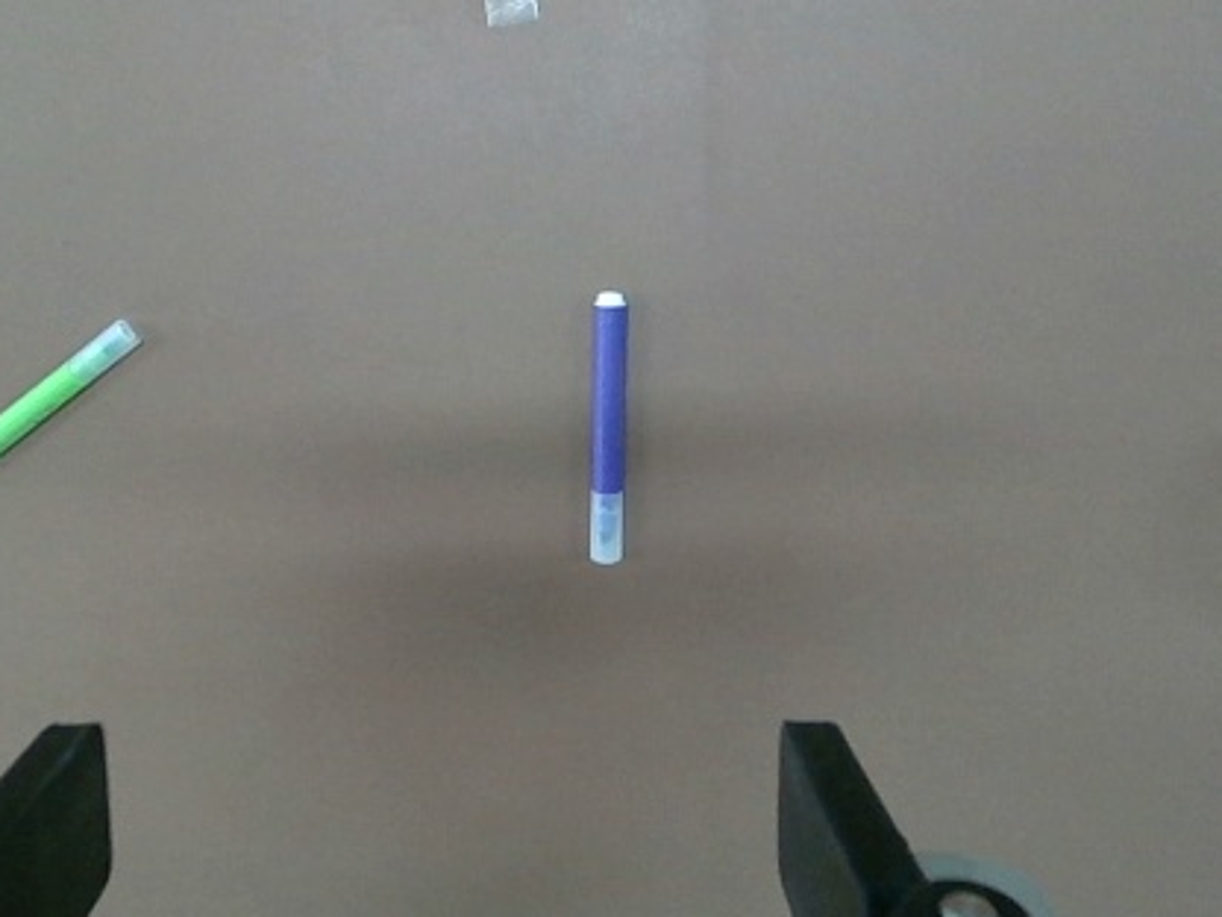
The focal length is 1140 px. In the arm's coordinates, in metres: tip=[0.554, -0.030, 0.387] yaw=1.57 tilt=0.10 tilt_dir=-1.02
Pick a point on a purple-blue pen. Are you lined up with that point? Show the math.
Purple-blue pen: at (609, 307)
Going straight down, the gripper lands at: (567, 331)
Gap right in the picture ≈ 0.020 m
Gap up in the picture ≈ 0.012 m
Picture right, in the arm's axes = (cos(yaw), sin(yaw)) = (cos(1.57), sin(1.57)) = (0.001, 1.000)
Picture up, in the arm's axes = (-sin(yaw), cos(yaw)) = (-1.000, 0.001)
Move = gap right * picture right + gap up * picture up = 0.020 * (0.001, 1.000) + 0.012 * (-1.000, 0.001) = (-0.012, 0.020) m
Goal = tip + move = (0.554, -0.030) + (-0.012, 0.020) = (0.542, -0.010) m
Distance to move = sqrt((-0.012)^2 + 0.020^2) = 0.023 m
Lined up (within 0.02 m)? 0.023 >= 0.02, so no
